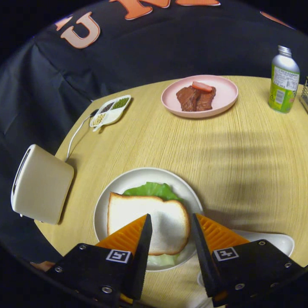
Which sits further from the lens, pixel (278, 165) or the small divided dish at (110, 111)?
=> The small divided dish at (110, 111)
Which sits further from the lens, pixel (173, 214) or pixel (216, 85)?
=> Pixel (216, 85)
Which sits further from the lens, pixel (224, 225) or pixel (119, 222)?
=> Pixel (119, 222)
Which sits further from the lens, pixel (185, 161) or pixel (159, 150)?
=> Pixel (159, 150)
